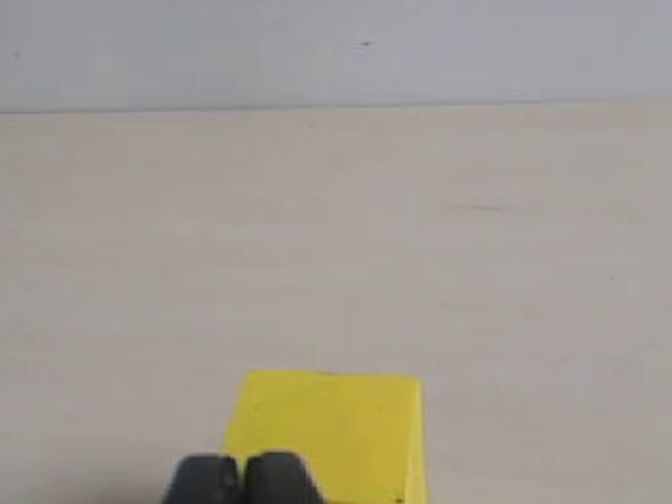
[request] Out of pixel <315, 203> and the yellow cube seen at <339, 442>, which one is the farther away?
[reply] pixel <315, 203>
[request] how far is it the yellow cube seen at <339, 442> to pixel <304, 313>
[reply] 6.7 inches
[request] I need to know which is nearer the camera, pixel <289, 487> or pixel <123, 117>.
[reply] pixel <289, 487>
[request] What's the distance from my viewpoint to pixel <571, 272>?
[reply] 19.5 inches
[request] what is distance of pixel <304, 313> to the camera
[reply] 18.8 inches
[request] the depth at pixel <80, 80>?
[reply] 26.7 inches
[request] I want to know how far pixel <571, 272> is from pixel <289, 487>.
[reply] 15.9 inches
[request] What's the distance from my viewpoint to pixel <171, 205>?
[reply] 22.6 inches
